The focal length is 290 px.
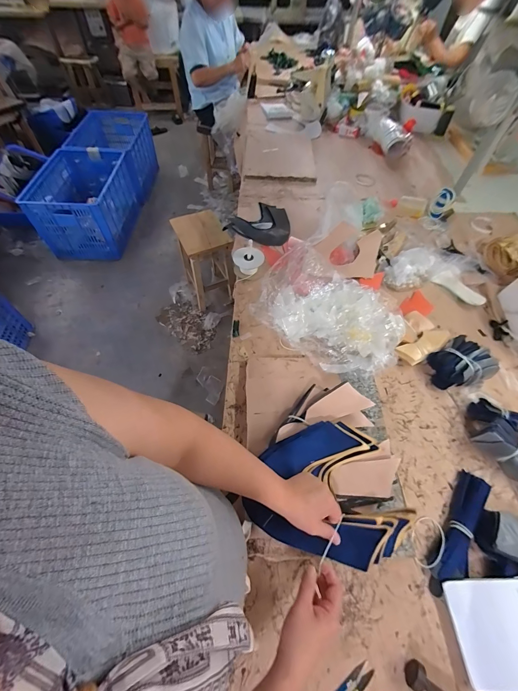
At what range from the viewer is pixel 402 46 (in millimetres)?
1758

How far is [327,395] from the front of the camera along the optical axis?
592mm

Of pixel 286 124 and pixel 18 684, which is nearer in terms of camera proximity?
pixel 18 684

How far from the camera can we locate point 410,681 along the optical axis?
1.375ft

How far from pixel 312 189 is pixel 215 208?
4.107ft

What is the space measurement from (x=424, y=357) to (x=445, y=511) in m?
0.331

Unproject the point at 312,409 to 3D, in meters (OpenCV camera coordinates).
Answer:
(0.111, 0.131, 0.591)

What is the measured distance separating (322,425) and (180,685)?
0.408m

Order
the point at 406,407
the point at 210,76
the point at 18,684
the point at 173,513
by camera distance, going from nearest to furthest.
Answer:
the point at 18,684 → the point at 173,513 → the point at 406,407 → the point at 210,76

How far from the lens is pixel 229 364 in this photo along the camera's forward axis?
71.9cm

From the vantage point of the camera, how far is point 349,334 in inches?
28.11

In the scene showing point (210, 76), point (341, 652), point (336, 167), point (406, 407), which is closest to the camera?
point (341, 652)

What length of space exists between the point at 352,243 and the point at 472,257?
36.9cm

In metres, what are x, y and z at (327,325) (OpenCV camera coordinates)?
(0.176, -0.051, 0.744)

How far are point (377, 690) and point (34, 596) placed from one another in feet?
1.816

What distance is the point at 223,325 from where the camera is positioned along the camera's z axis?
1629mm

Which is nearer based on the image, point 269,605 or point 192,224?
point 269,605

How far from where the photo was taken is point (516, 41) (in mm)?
1076

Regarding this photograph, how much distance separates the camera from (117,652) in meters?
0.175

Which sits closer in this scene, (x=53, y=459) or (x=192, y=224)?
(x=53, y=459)

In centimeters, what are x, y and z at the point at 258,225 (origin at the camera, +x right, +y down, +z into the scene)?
(-0.2, -41.1, 98.5)

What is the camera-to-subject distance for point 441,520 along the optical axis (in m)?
0.549

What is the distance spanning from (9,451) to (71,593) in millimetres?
88
